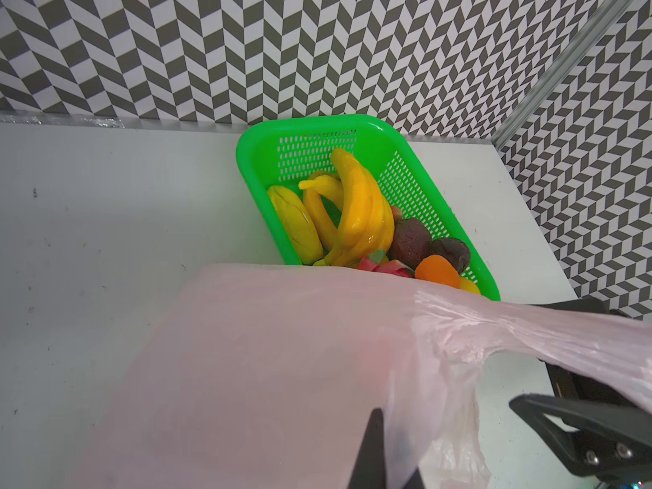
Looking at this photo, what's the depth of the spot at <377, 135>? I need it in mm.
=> 458 millimetres or so.
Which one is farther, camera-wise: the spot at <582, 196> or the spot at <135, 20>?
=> The spot at <582, 196>, by depth.
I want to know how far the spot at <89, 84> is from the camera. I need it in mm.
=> 452 millimetres or so.
